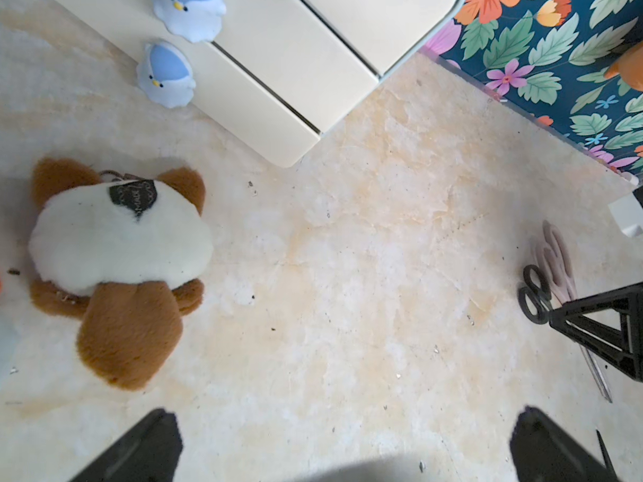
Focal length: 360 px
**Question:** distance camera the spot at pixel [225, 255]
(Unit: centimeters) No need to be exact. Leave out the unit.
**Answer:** 23

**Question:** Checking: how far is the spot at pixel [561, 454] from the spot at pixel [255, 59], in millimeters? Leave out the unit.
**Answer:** 191

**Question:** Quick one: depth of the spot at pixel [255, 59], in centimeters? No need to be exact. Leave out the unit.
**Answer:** 18

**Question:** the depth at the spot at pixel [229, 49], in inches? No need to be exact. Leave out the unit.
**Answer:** 7

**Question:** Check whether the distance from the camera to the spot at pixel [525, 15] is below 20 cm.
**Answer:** No

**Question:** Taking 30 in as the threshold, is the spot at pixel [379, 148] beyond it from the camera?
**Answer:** No

